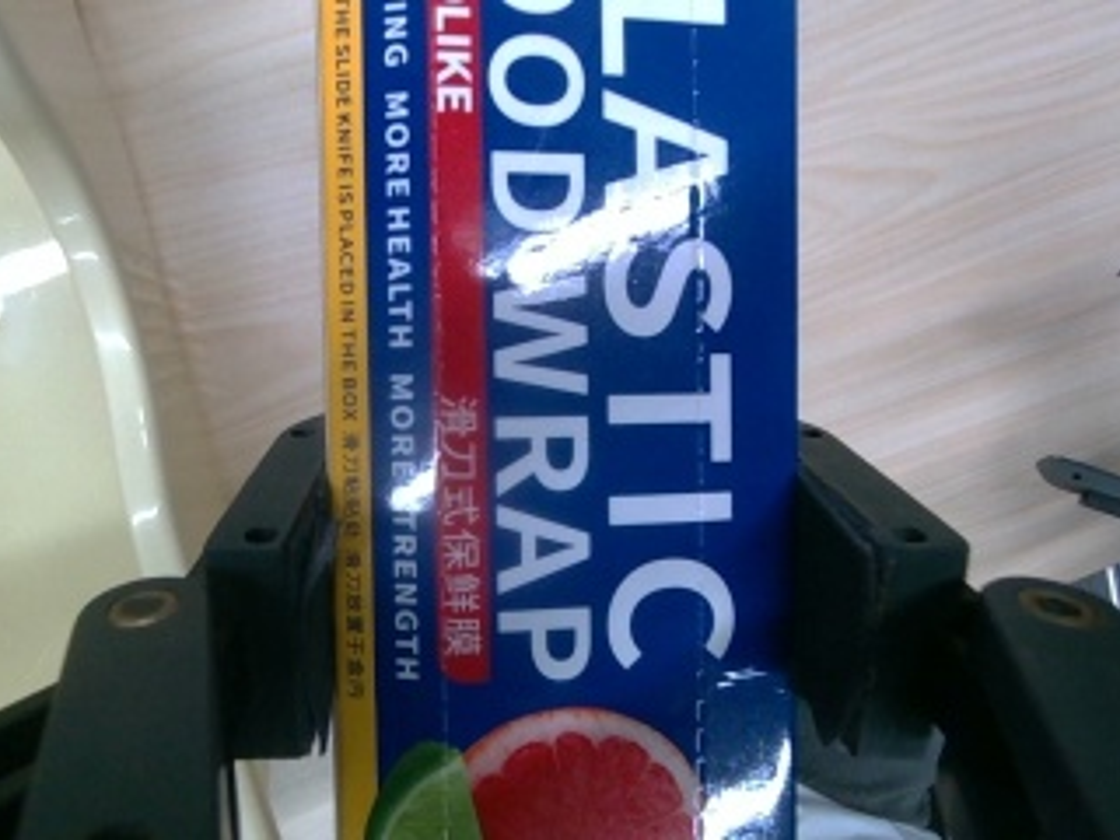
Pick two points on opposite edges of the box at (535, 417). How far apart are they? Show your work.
Real size ≈ 5.3 cm
Opposite edges: (329, 421), (791, 414)
Size in pixels = sqrt((791 - 329)^2 + (421 - 414)^2) = 462 px
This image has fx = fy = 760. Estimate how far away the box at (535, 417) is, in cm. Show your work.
Depth = focal length * real size / size in pixels = 760 * 5.3 / 462 = 8.7 cm
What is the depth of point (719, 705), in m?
0.085
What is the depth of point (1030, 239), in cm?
39.4
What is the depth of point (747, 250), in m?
0.087
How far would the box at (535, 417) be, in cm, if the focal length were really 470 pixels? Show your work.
Depth = focal length * real size / size in pixels = 470 * 5.3 / 462 = 5.4 cm
